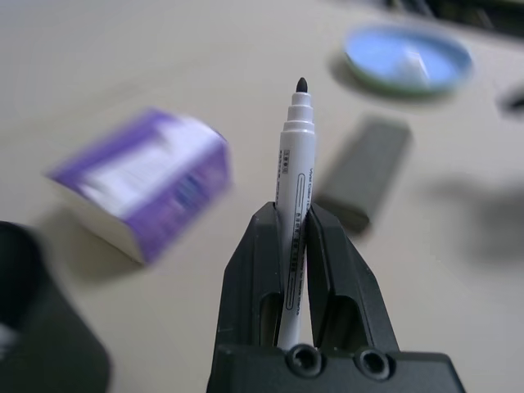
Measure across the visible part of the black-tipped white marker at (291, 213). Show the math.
Real span ≈ 1.1 cm
Edge pixels: (276, 212), (306, 214)
Apparent span = sqrt((306 - 276)^2 + (214 - 212)^2) = 30 px
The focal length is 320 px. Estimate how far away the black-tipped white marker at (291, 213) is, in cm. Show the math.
Depth = focal length * real span / apparent span = 320 * 1.1 / 30 = 11.7 cm
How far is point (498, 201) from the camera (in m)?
0.322
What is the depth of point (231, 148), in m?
0.371
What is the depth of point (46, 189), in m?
0.327
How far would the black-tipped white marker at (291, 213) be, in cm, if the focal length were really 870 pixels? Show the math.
Depth = focal length * real span / apparent span = 870 * 1.1 / 30 = 31.9 cm
